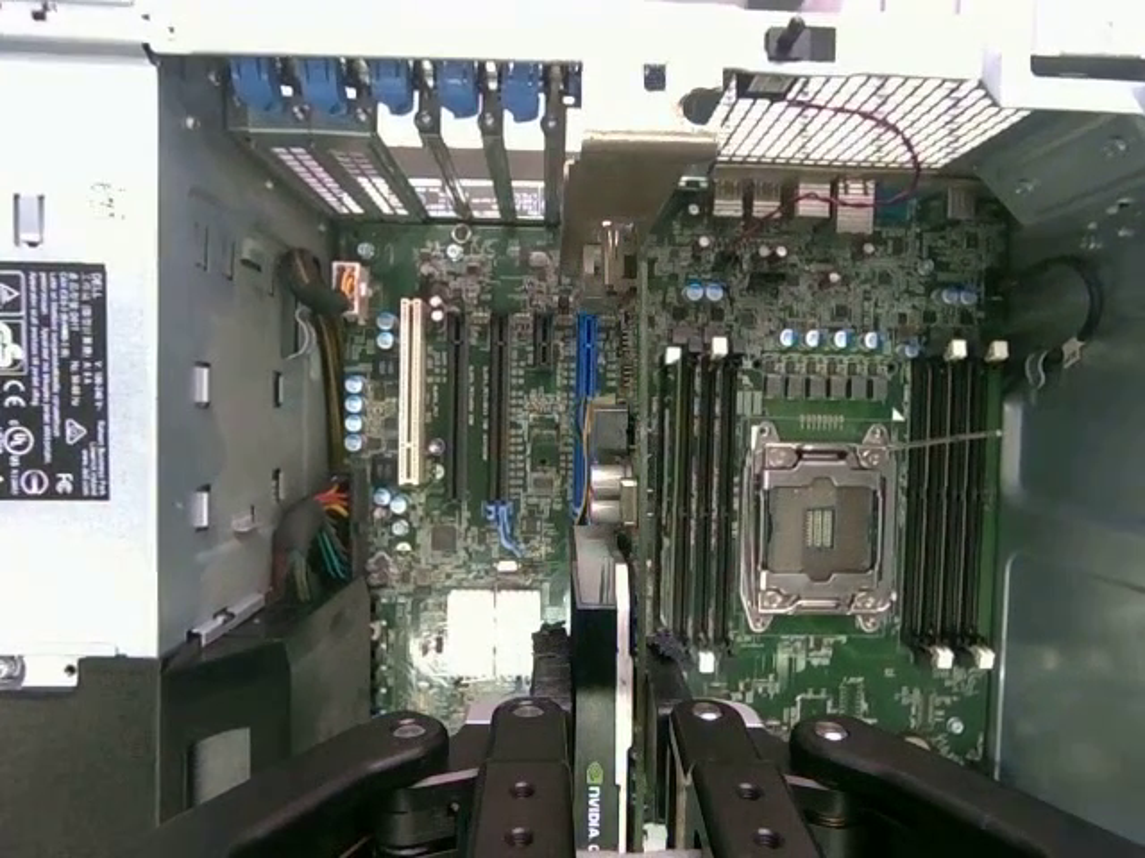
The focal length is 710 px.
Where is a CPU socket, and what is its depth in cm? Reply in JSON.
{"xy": [816, 501], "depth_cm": 34.2}
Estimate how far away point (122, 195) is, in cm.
18.9
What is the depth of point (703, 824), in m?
0.079
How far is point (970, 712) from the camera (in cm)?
35.1
